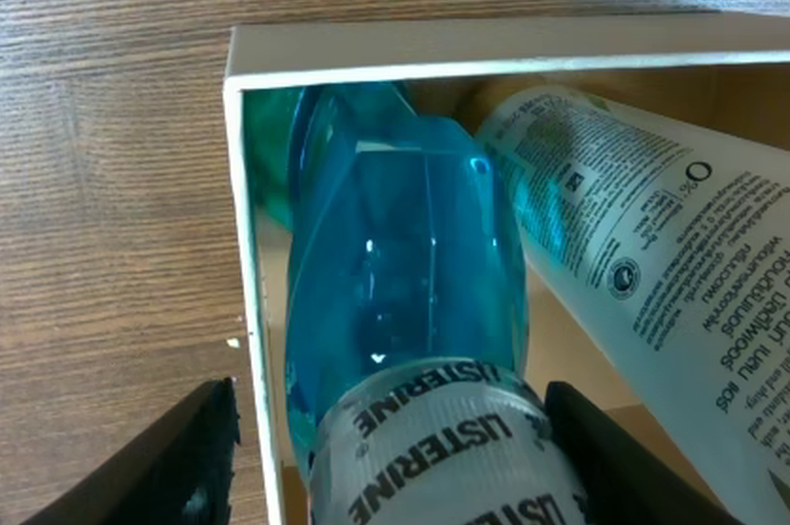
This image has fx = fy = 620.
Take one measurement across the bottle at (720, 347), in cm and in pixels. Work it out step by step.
Physical size ≈ 6.2 cm
Edge pixels: (690, 459), (776, 150)
Size in the image = √((776 - 690)² + (459 - 150)²) = 321 px
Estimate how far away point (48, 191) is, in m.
0.201
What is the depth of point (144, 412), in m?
0.238
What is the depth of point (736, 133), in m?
0.232
